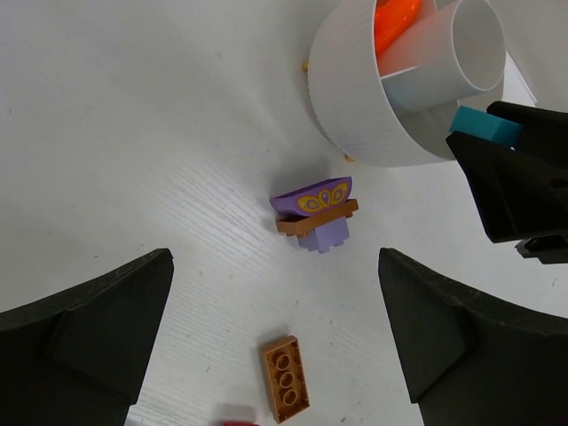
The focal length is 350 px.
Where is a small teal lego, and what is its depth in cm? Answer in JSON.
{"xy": [472, 122], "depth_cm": 23.7}
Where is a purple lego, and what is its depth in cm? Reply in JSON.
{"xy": [306, 201], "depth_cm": 26.7}
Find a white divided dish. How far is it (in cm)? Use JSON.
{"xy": [358, 119], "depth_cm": 24.2}
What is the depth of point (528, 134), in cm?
23.0
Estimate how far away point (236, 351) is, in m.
0.274
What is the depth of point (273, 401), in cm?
27.9
